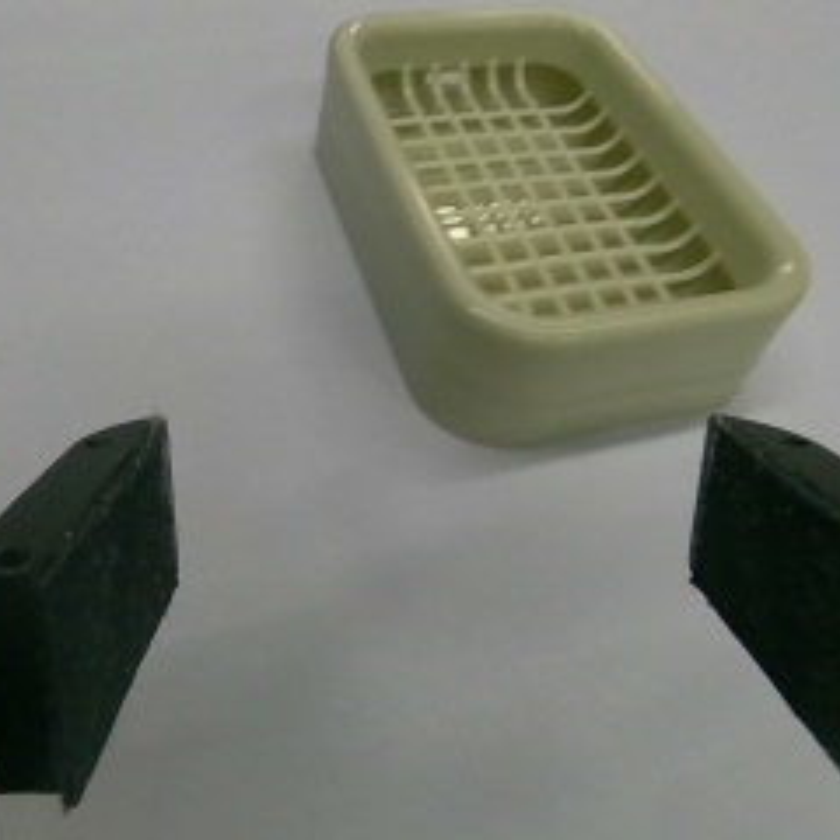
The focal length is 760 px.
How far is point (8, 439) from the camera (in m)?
0.155
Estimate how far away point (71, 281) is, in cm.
18.2
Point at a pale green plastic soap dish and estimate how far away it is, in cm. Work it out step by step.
Location: (582, 260)
Edge pixels: (368, 279), (709, 143)
Apparent size = √((709 - 368)² + (279 - 143)²) = 367 px
Physical size ≈ 9.0 cm
Distance = focal length · physical size / apparent size = 760 · 9.0 / 367 = 18.6 cm
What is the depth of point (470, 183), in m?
0.193
